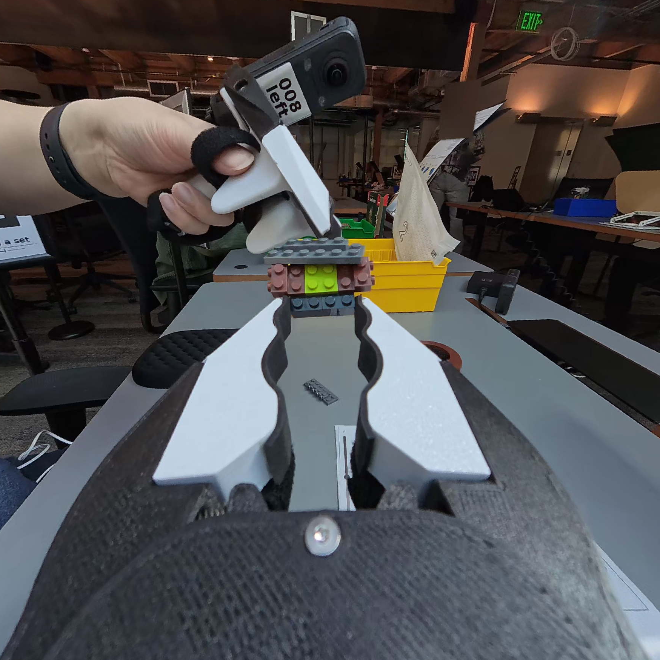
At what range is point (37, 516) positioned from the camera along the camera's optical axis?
0.232 meters

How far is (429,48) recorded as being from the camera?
4.215m

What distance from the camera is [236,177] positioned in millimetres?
176

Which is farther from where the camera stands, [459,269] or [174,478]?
[459,269]

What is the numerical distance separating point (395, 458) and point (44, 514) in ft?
1.012

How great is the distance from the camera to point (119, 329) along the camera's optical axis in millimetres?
2089

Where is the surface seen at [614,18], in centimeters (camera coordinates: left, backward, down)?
(-377.4, -399.0, -413.9)

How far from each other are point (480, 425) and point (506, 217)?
8.895 ft

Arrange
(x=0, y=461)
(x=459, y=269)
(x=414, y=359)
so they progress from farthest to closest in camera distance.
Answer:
1. (x=459, y=269)
2. (x=0, y=461)
3. (x=414, y=359)

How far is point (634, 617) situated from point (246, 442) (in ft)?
0.832

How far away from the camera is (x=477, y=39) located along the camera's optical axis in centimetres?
420.9

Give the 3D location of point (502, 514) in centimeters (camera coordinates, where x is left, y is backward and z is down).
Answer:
(-3.2, -5.7, 3.4)

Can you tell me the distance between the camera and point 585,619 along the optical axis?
4.6 centimetres

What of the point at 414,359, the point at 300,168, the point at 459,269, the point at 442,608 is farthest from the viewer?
the point at 459,269

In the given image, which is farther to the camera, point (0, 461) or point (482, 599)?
point (0, 461)

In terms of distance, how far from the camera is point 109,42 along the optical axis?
378.9cm

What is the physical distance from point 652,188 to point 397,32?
14.007ft

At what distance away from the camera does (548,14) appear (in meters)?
4.147

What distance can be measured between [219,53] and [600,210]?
4.799 meters

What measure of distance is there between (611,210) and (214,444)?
2.762 metres

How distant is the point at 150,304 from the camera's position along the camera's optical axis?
1.287m

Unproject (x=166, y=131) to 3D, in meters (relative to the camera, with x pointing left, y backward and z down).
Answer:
(0.102, -0.186, -0.124)

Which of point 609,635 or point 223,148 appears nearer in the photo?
point 609,635
